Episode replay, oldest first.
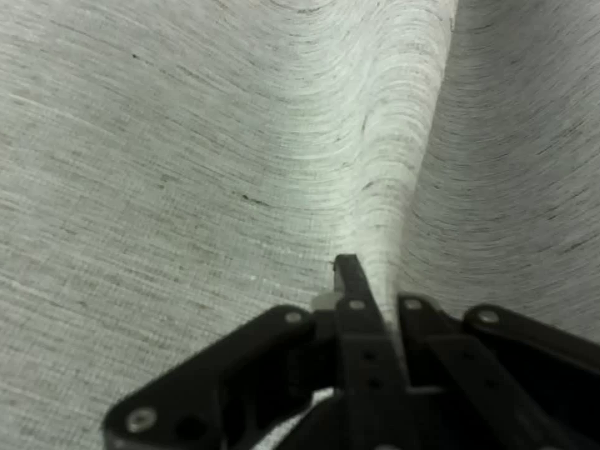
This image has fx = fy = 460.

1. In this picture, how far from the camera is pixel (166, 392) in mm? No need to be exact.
I'd estimate 91 mm.
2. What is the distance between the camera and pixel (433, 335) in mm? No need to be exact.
About 111 mm from the camera.
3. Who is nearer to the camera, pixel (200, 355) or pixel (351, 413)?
Pixel (351, 413) is nearer.
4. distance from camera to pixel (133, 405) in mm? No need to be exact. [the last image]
I'd say 88 mm.
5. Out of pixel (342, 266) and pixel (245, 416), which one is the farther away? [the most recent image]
Pixel (342, 266) is the more distant one.
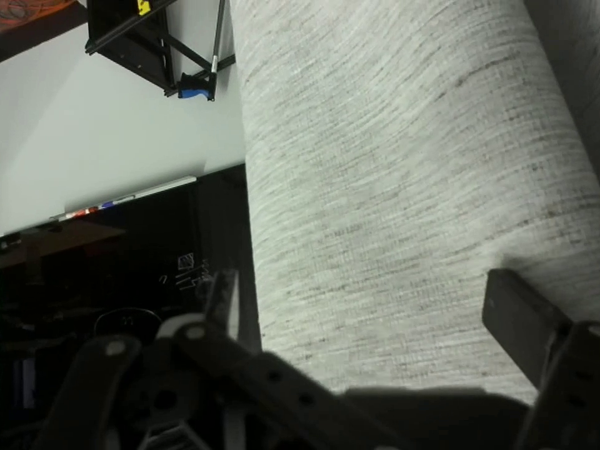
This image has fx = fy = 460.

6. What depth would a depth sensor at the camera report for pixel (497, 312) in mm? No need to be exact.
The depth is 155 mm.
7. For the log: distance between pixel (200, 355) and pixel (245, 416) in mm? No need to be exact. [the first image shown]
Estimated: 17 mm.
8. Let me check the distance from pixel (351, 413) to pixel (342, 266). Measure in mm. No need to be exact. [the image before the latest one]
Around 80 mm.
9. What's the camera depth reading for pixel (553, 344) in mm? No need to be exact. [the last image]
I'd say 127 mm.
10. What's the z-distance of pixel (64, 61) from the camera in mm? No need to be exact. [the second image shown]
2079 mm from the camera.
